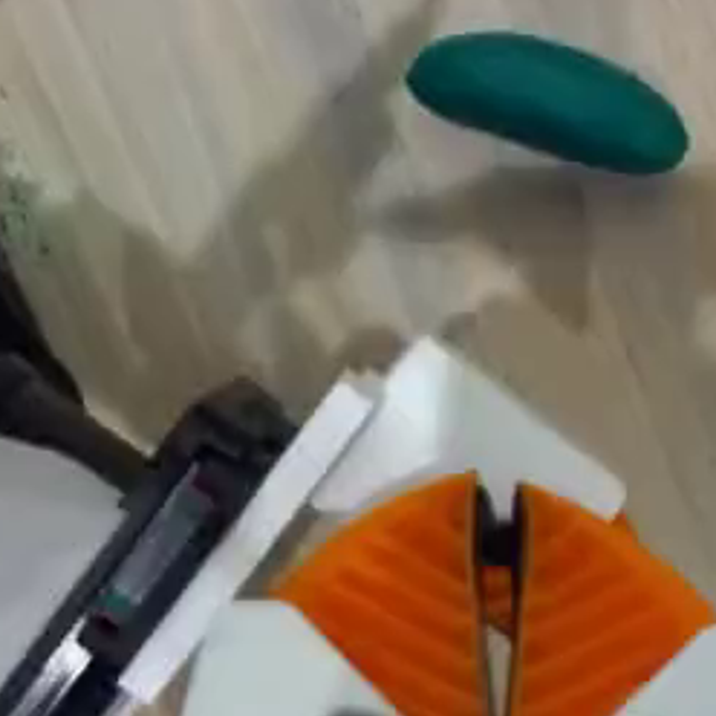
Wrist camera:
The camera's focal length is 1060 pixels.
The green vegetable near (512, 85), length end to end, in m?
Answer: 0.087 m
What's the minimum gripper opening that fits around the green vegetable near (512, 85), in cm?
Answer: 3.2 cm
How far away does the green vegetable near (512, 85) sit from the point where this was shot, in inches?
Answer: 12.8 in
